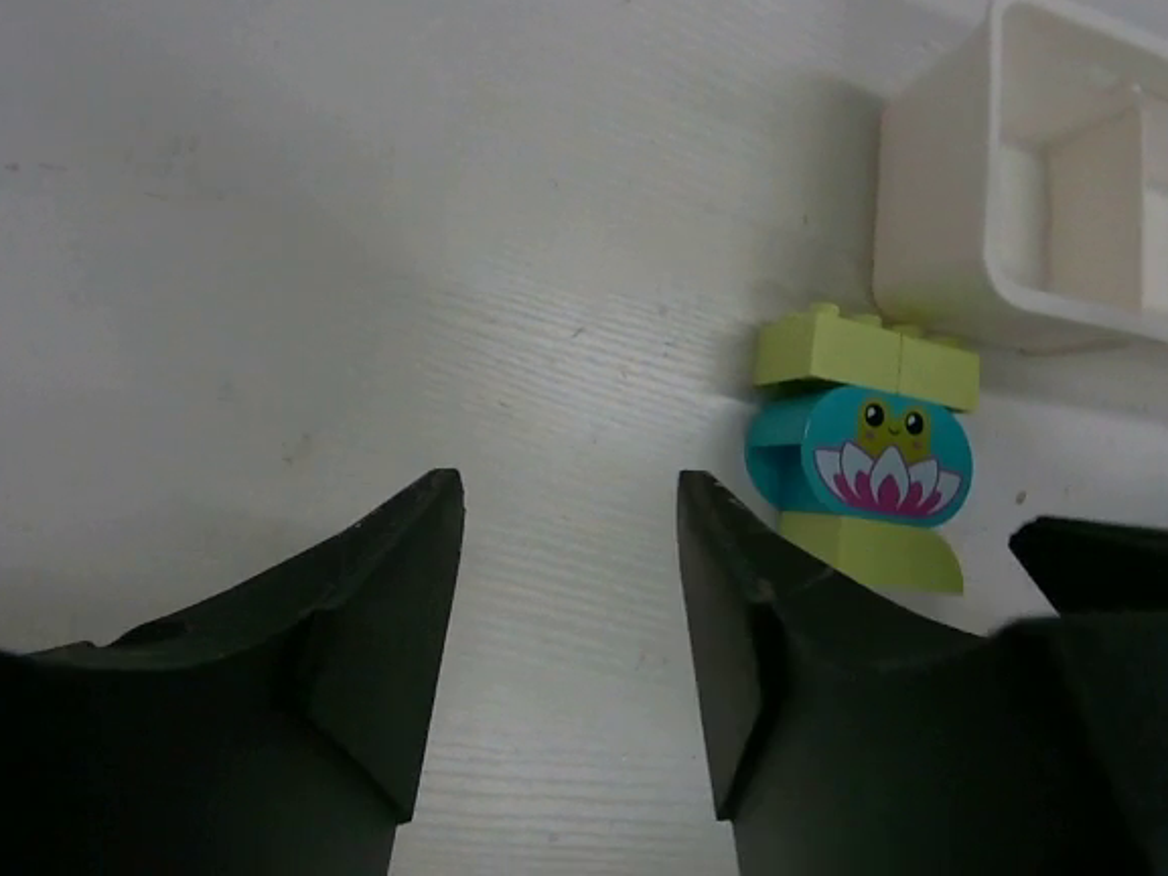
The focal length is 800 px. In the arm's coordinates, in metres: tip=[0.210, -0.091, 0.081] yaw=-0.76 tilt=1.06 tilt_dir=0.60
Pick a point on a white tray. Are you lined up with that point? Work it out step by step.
White tray: pixel (1067, 181)
Spot straight below the gripper: (491, 494)
Offset right in the image ≈ 0.214 m
Offset up in the image ≈ 0.116 m
Image right, in the arm's axes = (cos(yaw), sin(yaw)) = (cos(-0.76), sin(-0.76)) = (0.725, -0.689)
Image up, in the arm's axes = (-sin(yaw), cos(yaw)) = (0.689, 0.725)
Move = offset right * image right + offset up * image up = 0.214 * (0.725, -0.689) + 0.116 * (0.689, 0.725) = (0.235, -0.063) m
Target = tip + move = (0.210, -0.091) + (0.235, -0.063) = (0.445, -0.154) m
Distance to move = sqrt(0.235^2 + (-0.063)^2) = 0.243 m
Lined up (within 0.02 m)? 0.243 >= 0.02, so no
